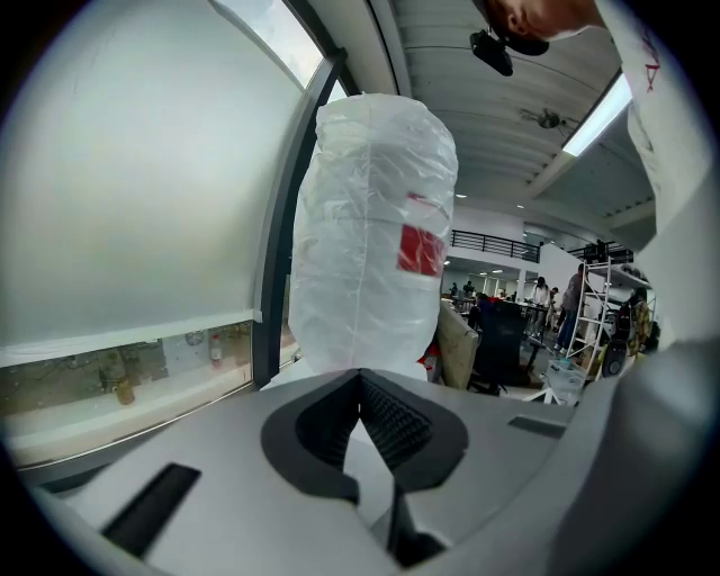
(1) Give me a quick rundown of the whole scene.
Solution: A wrist-view fisheye shot shows a tall object wrapped in whitish translucent plastic with a red patch, standing in front of the gripper. There's a window with a pale blind on the left, and a busy indoor workspace with people, a white ladder-like frame and an upper railing on the right. Part of a person is visible close to the camera at the upper right.
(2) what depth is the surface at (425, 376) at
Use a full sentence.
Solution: Measured from the camera, the surface at (425, 376) is 14.4 inches away.
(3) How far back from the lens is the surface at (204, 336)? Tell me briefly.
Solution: The depth at the surface at (204, 336) is 27.3 inches.
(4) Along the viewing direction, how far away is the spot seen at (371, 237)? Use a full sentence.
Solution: In this image, the depth of the spot seen at (371, 237) is roughly 7.2 inches.
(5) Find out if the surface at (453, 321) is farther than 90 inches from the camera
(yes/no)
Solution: No
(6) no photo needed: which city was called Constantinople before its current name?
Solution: Istanbul was formerly called Constantinople.
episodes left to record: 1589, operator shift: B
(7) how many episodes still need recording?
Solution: 1589 episodes
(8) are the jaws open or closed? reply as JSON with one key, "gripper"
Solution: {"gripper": "closed"}
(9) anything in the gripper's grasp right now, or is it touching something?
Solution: I can't see anything held between the fingers, though a plastic-wrapped object stands just beyond the tips and I can't tell if they touch it.
